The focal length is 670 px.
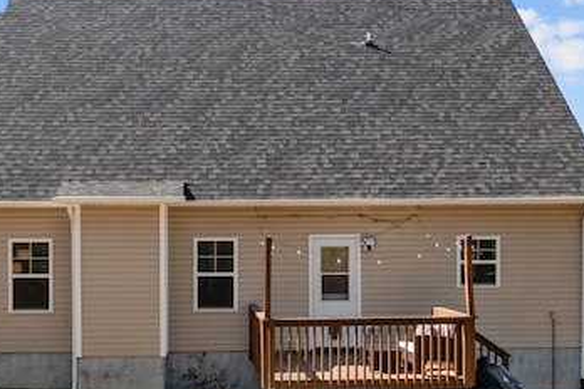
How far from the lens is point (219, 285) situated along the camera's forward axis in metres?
12.0

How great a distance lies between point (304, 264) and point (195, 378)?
285 cm

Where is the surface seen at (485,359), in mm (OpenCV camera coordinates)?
(3072, 2650, 10841)

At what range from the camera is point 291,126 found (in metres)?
13.4

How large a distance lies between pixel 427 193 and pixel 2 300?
7.92 meters

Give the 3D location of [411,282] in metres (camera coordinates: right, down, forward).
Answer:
(2.17, 1.63, 12.40)

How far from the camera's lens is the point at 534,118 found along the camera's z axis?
14133 millimetres

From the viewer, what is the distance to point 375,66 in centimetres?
1501

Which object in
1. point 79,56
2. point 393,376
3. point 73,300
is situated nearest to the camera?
point 393,376

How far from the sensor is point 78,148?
12.5m

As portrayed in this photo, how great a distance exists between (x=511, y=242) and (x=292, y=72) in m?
5.66

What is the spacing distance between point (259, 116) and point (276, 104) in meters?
0.51

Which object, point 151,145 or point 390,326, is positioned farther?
point 151,145

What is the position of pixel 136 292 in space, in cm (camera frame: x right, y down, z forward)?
(-264, 167, 1105)

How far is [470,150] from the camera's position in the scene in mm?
13268

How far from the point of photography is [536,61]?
15.5m

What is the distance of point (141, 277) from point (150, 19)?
7.25 meters

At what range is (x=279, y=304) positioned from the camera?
12060 mm

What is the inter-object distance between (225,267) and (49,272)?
3224mm

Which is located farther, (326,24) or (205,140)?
(326,24)

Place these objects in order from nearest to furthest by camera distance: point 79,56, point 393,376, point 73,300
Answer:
1. point 393,376
2. point 73,300
3. point 79,56

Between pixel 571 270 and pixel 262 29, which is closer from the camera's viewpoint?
pixel 571 270

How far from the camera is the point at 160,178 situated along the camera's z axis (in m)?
12.1
